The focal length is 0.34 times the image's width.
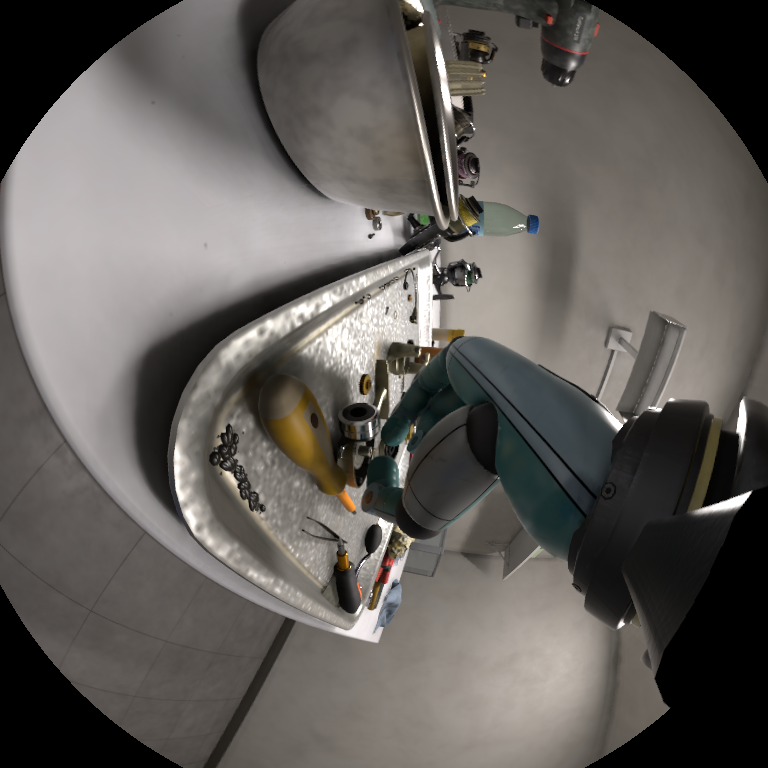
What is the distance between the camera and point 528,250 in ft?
2.044

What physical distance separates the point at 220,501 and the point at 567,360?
98.0cm

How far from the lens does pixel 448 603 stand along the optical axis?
1327mm

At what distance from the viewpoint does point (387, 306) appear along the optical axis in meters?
0.251

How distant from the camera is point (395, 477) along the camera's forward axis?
0.160 metres

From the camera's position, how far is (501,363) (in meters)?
0.094

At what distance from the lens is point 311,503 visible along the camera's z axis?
14.6 centimetres

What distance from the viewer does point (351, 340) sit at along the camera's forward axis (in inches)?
7.10

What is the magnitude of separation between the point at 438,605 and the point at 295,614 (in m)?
1.869

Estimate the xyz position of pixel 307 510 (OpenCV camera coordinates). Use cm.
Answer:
(-4.7, 7.7, 14.2)

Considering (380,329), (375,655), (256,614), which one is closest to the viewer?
(380,329)

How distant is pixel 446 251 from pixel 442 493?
30.68 inches

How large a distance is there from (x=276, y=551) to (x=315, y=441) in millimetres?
72

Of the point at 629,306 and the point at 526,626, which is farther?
the point at 526,626

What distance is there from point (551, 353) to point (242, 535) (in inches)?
37.09

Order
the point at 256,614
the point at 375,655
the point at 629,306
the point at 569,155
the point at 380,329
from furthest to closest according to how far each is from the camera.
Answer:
1. the point at 375,655
2. the point at 256,614
3. the point at 629,306
4. the point at 569,155
5. the point at 380,329

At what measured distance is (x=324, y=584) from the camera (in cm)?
16.9

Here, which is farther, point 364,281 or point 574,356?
point 574,356

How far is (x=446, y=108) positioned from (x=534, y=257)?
676 mm

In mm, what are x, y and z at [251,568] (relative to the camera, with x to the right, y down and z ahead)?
(-47, 66, 68)

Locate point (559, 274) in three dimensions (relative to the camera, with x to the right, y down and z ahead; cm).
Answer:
(53.7, -33.5, 62.4)

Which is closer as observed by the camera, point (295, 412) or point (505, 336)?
point (295, 412)

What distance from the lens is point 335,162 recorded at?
76 mm
